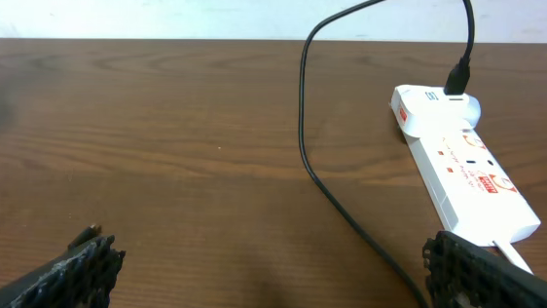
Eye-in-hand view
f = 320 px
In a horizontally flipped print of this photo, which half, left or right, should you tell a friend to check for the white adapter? left
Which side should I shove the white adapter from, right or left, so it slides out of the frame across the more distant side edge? right
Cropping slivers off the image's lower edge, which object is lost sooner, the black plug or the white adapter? the white adapter
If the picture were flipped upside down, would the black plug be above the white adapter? no
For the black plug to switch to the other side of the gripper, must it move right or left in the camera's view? left
